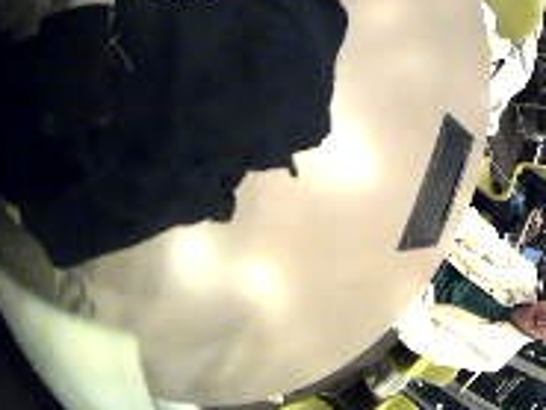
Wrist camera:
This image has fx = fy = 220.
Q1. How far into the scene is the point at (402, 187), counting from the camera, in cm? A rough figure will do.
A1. 26cm

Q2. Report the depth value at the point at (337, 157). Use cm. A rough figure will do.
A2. 21cm

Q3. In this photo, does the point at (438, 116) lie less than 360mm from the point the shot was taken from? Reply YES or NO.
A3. YES

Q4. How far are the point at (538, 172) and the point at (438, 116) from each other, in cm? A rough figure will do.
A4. 230cm

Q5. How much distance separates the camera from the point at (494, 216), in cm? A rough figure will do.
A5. 155cm

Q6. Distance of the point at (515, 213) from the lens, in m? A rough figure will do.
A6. 1.29m

